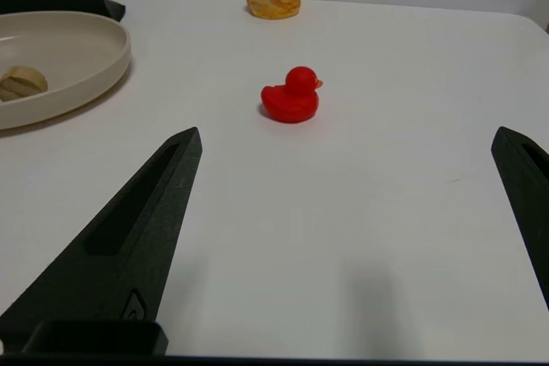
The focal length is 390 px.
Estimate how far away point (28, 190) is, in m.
0.26
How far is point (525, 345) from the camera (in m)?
0.20
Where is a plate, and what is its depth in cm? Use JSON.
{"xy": [79, 48], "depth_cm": 42.3}
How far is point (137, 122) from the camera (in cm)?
33.0
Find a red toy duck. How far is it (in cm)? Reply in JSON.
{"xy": [292, 95], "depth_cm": 33.9}
